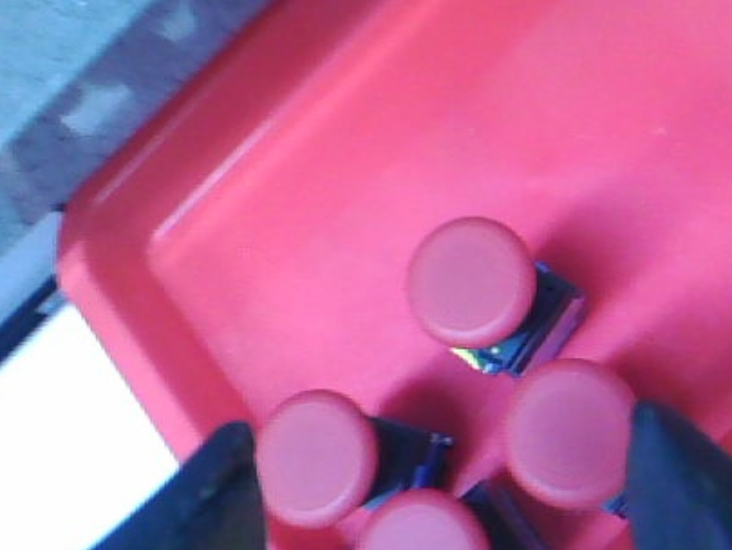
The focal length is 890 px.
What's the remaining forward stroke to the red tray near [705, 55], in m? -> ~0.228m
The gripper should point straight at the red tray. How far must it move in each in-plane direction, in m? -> right 0.093m, up 0.019m
